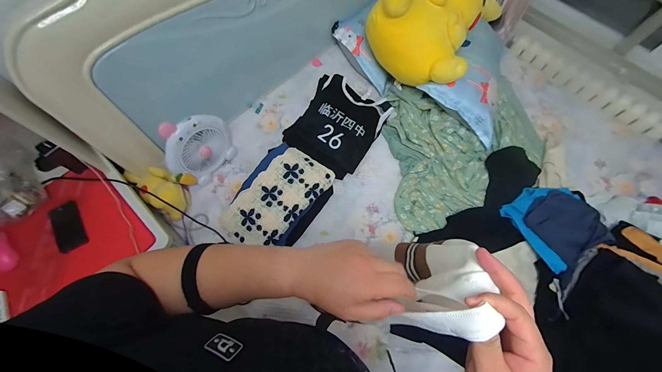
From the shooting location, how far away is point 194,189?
116.0cm

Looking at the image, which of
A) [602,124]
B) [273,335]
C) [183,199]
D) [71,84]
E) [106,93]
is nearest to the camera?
[273,335]

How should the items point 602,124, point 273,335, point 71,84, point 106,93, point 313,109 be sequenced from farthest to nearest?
point 602,124, point 313,109, point 106,93, point 71,84, point 273,335

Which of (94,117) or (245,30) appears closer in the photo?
(94,117)

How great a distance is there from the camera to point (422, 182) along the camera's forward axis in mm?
1189

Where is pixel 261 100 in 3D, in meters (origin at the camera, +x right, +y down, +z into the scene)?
(-0.317, -0.393, 1.310)

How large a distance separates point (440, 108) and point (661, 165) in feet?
3.634

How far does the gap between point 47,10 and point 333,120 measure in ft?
2.938

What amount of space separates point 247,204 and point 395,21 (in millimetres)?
901

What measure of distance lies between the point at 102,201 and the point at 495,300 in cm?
114.2

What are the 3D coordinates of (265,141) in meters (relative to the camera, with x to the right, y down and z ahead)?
(-0.293, -0.200, 1.270)

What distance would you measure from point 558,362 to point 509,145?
0.825m

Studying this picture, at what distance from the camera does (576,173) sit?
4.285 feet

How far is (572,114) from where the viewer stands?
1.443 metres

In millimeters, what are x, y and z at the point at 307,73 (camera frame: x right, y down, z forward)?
(-113, -541, 1371)

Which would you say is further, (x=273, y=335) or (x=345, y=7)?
(x=345, y=7)

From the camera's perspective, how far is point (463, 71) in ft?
3.726

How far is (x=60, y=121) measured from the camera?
91.8 cm

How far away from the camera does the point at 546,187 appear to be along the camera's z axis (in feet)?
3.793

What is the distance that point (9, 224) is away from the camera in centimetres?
86.9

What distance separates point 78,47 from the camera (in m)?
0.715

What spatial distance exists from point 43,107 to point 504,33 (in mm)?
2056

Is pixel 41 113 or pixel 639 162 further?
pixel 639 162
